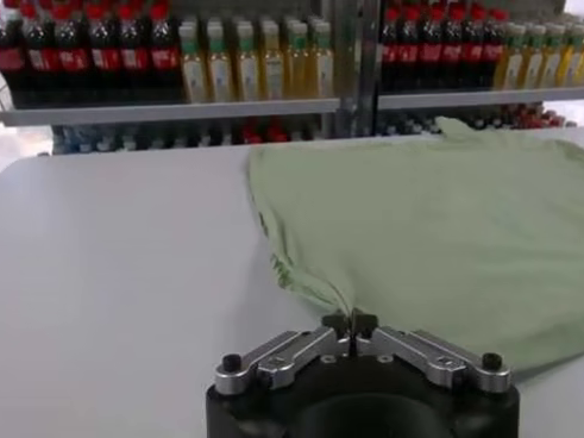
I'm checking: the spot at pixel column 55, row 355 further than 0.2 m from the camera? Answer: yes
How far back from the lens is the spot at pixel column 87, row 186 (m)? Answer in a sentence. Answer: The range from the camera to the spot at pixel column 87, row 186 is 0.521 m.
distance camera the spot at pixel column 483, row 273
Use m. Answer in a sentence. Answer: The spot at pixel column 483, row 273 is at a depth of 0.348 m.
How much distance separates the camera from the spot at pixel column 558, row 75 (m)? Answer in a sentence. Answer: The image puts the spot at pixel column 558, row 75 at a depth of 1.251 m.
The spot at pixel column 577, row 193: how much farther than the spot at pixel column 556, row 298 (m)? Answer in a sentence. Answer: The depth gap between the spot at pixel column 556, row 298 and the farther spot at pixel column 577, row 193 is 0.163 m.
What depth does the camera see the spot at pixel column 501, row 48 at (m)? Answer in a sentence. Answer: The camera sees the spot at pixel column 501, row 48 at a depth of 1.171 m.
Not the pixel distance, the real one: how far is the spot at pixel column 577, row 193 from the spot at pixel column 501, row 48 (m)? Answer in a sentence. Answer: The direct distance between the spot at pixel column 577, row 193 and the spot at pixel column 501, row 48 works out to 0.898 m.
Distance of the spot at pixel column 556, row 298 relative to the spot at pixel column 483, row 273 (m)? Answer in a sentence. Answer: The straight-line distance between the spot at pixel column 483, row 273 and the spot at pixel column 556, row 298 is 0.061 m.
